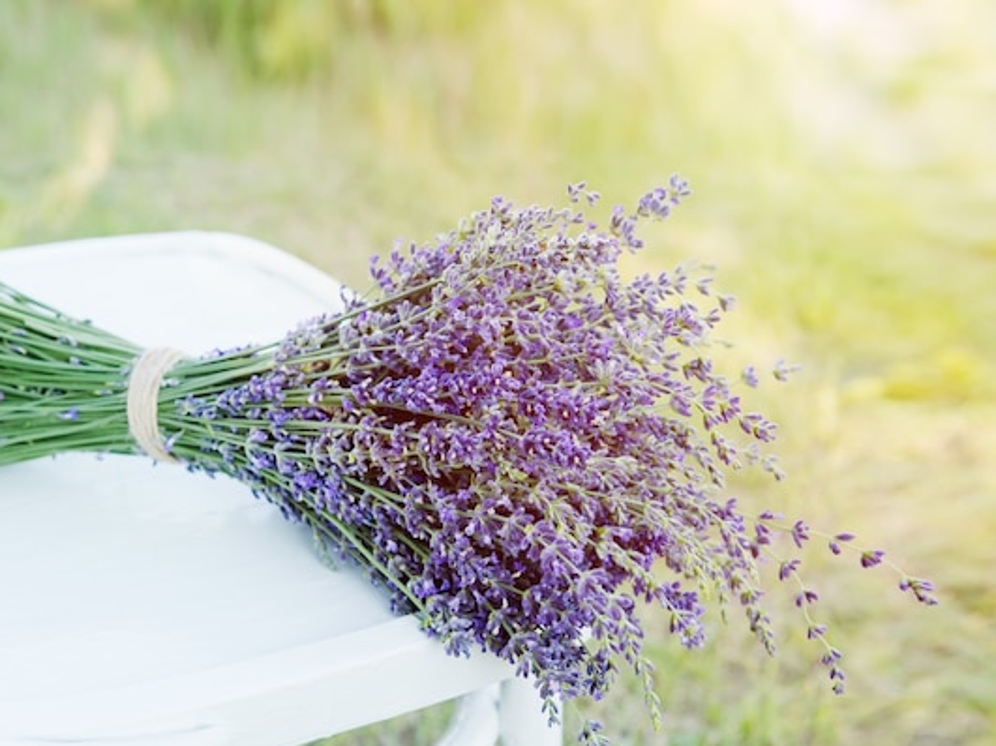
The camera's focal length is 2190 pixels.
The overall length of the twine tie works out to 2.0 in.
